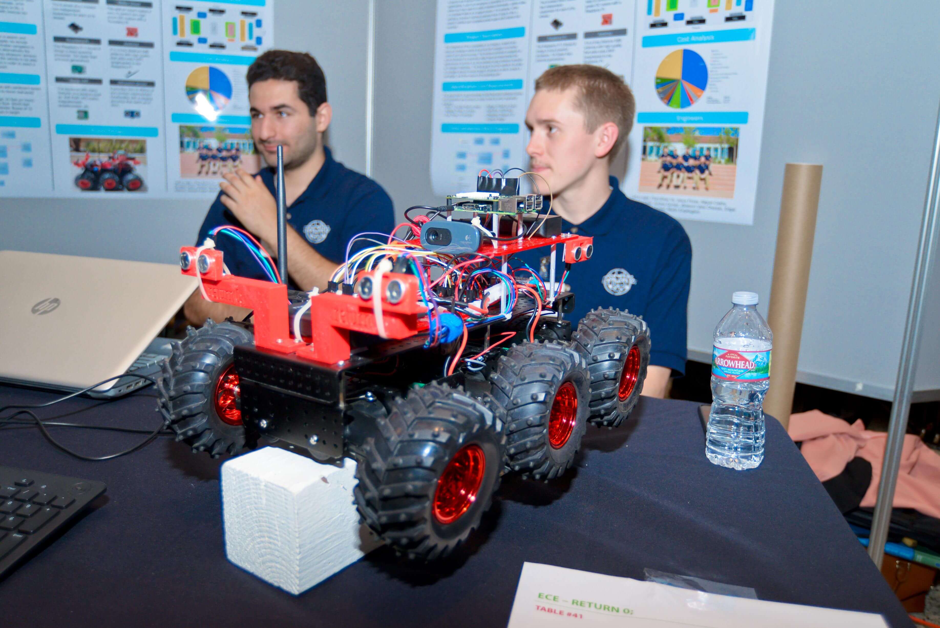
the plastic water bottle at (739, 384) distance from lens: 3.2 ft
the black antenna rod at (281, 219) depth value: 2.6 ft
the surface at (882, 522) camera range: 4.7 ft
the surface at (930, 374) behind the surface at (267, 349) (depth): 2.4 ft
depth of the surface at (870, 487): 4.8 ft
